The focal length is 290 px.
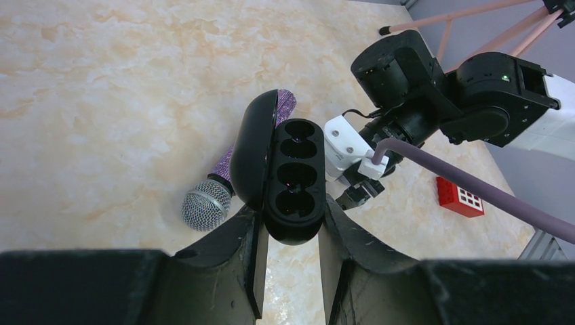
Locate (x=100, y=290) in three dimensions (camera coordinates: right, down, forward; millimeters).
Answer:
(-21, 14, 32)

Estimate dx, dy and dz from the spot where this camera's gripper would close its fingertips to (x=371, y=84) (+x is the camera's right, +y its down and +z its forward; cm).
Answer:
(8.1, -9.8, 14.8)

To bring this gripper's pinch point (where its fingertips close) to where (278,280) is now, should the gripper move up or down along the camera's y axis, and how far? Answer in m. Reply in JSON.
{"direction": "down", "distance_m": 0.127}

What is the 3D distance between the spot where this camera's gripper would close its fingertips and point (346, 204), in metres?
0.192

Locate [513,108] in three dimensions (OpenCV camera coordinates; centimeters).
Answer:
(19.8, -4.8, 25.9)

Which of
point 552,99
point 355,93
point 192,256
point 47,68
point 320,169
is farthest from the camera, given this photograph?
point 355,93

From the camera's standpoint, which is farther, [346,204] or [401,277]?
[346,204]

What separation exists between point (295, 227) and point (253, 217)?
0.61 inches

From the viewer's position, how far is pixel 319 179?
0.388 feet

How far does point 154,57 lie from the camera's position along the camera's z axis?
388 millimetres

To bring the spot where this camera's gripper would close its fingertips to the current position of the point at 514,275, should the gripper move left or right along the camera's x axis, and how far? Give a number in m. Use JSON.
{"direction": "right", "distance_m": 0.025}

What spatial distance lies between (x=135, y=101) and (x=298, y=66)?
281mm

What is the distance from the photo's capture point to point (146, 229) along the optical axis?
0.311 m

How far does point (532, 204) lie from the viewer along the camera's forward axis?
0.789 meters

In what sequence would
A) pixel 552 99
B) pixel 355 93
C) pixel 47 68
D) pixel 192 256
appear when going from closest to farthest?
pixel 192 256 < pixel 552 99 < pixel 47 68 < pixel 355 93

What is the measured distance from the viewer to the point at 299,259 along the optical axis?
38.6cm

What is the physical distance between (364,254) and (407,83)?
0.836 feet

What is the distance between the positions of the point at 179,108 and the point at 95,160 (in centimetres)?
11.6

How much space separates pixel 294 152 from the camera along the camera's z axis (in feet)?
0.437

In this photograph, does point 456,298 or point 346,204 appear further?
point 346,204

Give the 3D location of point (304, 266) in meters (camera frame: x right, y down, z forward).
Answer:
(0.016, 0.137, 0.387)

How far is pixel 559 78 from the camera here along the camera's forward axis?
0.896ft

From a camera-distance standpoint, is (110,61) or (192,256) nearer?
(192,256)

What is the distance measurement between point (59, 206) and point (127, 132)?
10.2 centimetres

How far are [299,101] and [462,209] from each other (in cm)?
39.7

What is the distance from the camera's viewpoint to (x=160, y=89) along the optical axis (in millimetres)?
376

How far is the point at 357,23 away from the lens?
0.677m
